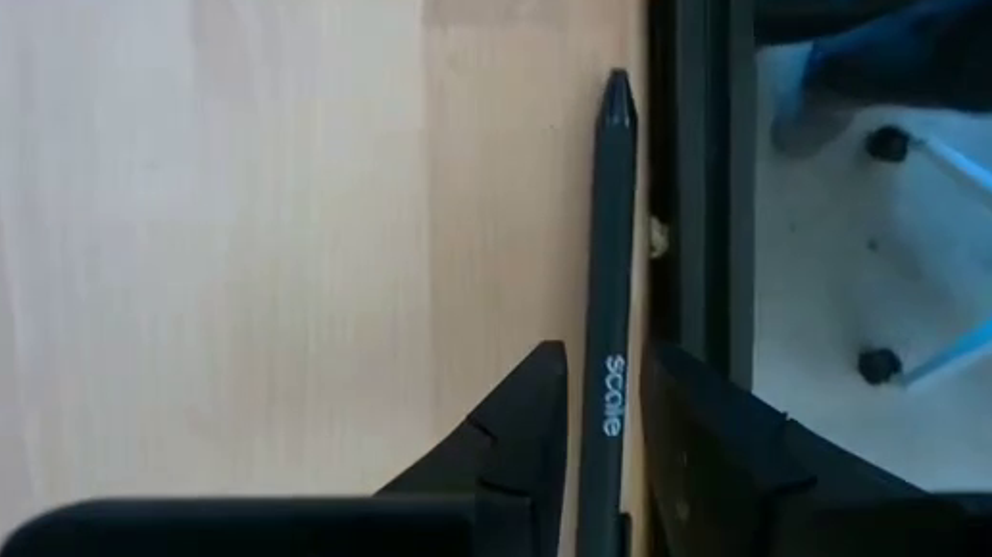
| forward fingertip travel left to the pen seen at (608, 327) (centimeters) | 3 |
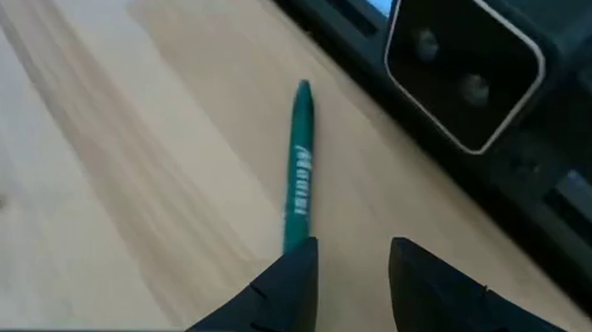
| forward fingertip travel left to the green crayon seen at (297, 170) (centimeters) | 3 |
